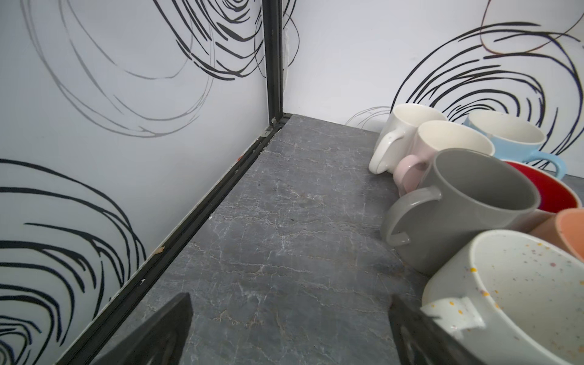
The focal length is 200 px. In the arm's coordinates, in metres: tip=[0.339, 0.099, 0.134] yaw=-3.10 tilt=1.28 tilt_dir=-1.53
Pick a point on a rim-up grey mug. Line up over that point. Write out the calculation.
Rim-up grey mug: pixel (416, 224)
Where the gripper would land: (284, 359)
Error right in the image ≈ 0.138 m
Error up in the image ≈ 0.094 m
Image right, in the arm's axes = (cos(yaw), sin(yaw)) = (cos(-3.10), sin(-3.10)) = (-0.999, -0.042)
Image up, in the arm's axes = (-sin(yaw), cos(yaw)) = (0.042, -0.999)
Move = error right × image right + error up × image up = 0.138 × (-0.999, -0.042) + 0.094 × (0.042, -0.999) = (-0.134, -0.100) m
Target = tip + move = (0.339, 0.099) + (-0.134, -0.100) = (0.205, -0.001) m
Length of the move = √((-0.134)² + (-0.100)²) = 0.167 m
Already lined up (within 0.02 m)? 0.167 ≥ 0.02, so no
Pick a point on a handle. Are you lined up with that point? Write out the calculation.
Handle: pixel (396, 134)
Where the gripper would land: (284, 359)
Error right in the image ≈ 0.163 m
Error up in the image ≈ 0.232 m
Image right, in the arm's axes = (cos(yaw), sin(yaw)) = (cos(-3.10), sin(-3.10)) = (-0.999, -0.042)
Image up, in the arm's axes = (-sin(yaw), cos(yaw)) = (0.042, -0.999)
Move = error right × image right + error up × image up = 0.163 × (-0.999, -0.042) + 0.232 × (0.042, -0.999) = (-0.153, -0.239) m
Target = tip + move = (0.339, 0.099) + (-0.153, -0.239) = (0.186, -0.140) m
Length of the move = √((-0.153)² + (-0.239)²) = 0.284 m
Lined up (within 0.02 m)? 0.284 ≥ 0.02, so no
